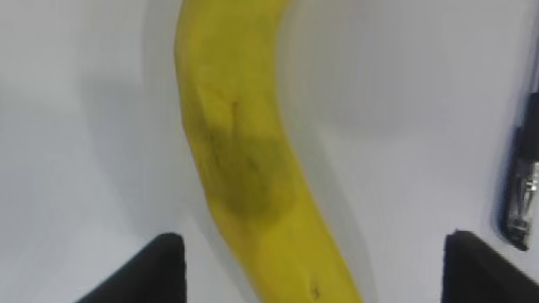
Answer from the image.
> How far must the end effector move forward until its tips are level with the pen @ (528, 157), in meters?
0.104 m
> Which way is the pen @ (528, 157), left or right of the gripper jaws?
Right
